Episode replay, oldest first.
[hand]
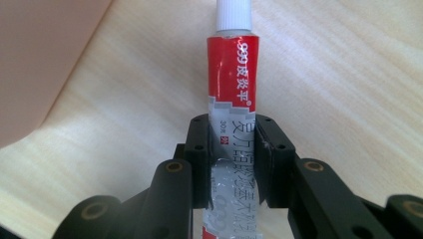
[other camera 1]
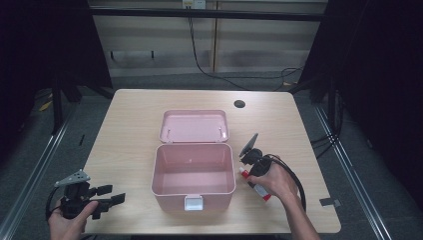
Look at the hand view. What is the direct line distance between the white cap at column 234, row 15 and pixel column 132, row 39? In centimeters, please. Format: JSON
{"value_cm": 5.7}
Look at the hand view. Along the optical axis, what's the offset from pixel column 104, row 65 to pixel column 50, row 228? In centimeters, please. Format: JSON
{"value_cm": 2.7}
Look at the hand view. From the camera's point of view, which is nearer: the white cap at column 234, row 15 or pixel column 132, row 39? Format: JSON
{"value": "white cap at column 234, row 15"}
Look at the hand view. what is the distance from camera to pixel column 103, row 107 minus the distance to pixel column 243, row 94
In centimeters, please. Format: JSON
{"value_cm": 3.6}
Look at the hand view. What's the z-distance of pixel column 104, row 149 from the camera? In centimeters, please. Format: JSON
{"value_cm": 12.5}
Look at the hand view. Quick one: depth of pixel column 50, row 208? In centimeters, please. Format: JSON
{"value_cm": 13.6}
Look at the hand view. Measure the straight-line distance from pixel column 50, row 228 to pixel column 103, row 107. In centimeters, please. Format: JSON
{"value_cm": 9.3}
